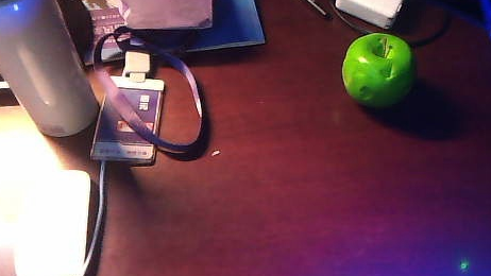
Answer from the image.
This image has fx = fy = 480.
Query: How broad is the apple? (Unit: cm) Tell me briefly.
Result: 7.7 cm or so.
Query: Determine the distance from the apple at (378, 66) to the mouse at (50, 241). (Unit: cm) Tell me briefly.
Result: Estimated: 35.3 cm.
